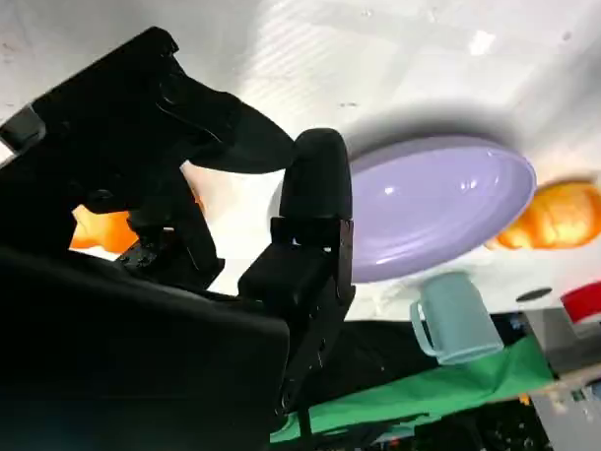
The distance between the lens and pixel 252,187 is 26.1 cm.
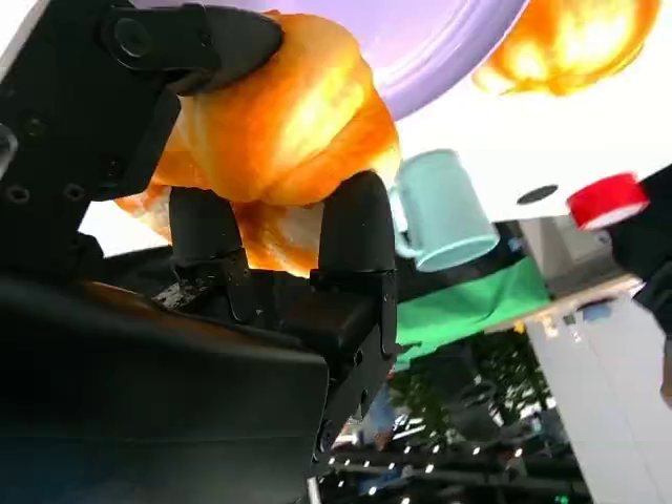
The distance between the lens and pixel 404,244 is 35.1 cm.
